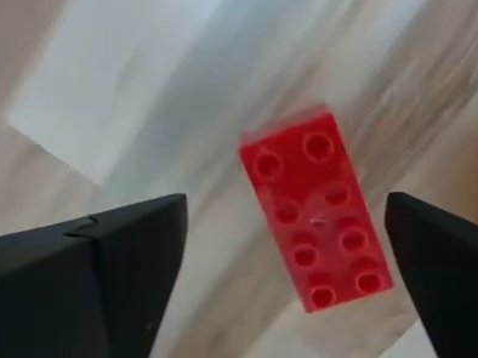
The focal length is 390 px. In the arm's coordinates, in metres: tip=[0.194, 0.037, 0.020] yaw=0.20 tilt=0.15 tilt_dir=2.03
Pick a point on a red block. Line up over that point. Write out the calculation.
Red block: pixel (297, 164)
Spot straight below the gripper: (286, 199)
Offset right in the picture ≈ 0.003 m
Offset up in the picture ≈ 0.011 m
Picture right, in the arm's axes = (cos(yaw), sin(yaw)) = (cos(0.20), sin(0.20)) = (0.980, 0.199)
Picture up, in the arm's axes = (-sin(yaw), cos(yaw)) = (-0.199, 0.980)
Move = offset right × picture right + offset up × picture up = 0.003 × (0.980, 0.199) + 0.011 × (-0.199, 0.980) = (0.001, 0.011) m
New position = tip + move = (0.194, 0.037) + (0.001, 0.011) = (0.195, 0.048) m
Length of the move = √(0.001² + 0.011²) = 0.011 m
Lined up to begin with (within 0.02 m)? 0.011 < 0.02, so yes
